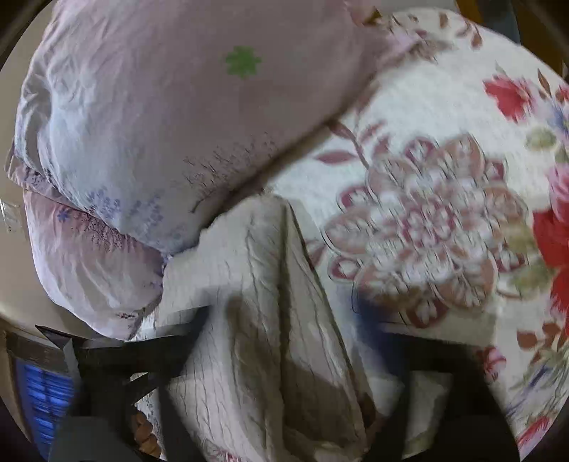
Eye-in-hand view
Which is farther out, the bedspread at x=445, y=213 or the spot at x=407, y=135? Return JSON.
=> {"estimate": "spot at x=407, y=135"}
So which is further, the spot at x=462, y=309 or the spot at x=196, y=142? Return JSON.
=> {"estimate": "spot at x=196, y=142"}
Estimate, in the real 3D scene, the distance from the bedspread at x=445, y=213 to the spot at x=462, y=309. In millimeters, please. Return JSON.
=> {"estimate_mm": 60}
i need the depth for the spot at x=133, y=226
In millimeters, please. Return JSON.
=> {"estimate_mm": 233}
